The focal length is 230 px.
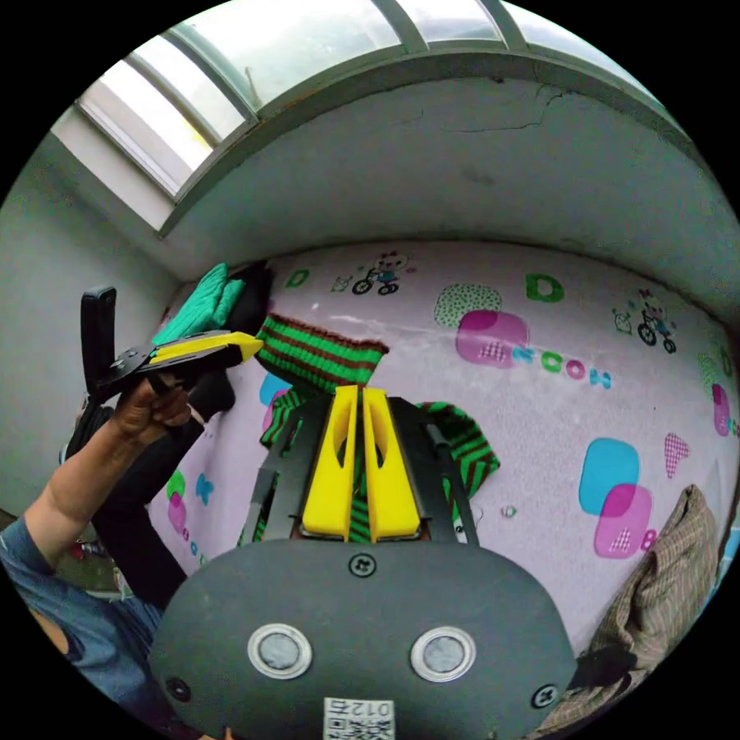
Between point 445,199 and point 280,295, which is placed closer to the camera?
point 445,199

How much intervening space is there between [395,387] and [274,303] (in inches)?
17.20

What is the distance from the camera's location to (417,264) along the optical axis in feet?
1.525

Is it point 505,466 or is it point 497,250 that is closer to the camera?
point 505,466

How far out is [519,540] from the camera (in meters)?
0.203

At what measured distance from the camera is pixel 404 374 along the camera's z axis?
364 mm

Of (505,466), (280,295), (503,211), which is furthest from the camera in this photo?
(280,295)

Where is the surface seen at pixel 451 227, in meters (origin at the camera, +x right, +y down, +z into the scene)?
(0.179, -0.314, 0.439)

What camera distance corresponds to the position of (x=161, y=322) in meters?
1.049

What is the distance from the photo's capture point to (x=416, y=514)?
59 millimetres

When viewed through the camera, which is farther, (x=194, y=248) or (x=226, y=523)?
(x=194, y=248)

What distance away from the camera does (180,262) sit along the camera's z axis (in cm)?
90.8

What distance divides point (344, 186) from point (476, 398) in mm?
510

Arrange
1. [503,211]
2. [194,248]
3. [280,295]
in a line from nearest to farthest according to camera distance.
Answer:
[503,211] → [280,295] → [194,248]

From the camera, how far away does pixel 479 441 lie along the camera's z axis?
0.265 metres

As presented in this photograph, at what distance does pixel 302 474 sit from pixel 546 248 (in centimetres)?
58.2

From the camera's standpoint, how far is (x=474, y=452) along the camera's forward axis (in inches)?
10.19

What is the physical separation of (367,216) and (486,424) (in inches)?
20.14

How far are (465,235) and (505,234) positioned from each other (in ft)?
0.293

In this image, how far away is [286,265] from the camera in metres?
0.666

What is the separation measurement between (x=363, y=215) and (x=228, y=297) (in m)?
0.400

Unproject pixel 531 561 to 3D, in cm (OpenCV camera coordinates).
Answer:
(20.8, 23.6, 18.3)

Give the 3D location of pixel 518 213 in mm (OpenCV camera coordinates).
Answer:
(291, -310, 339)
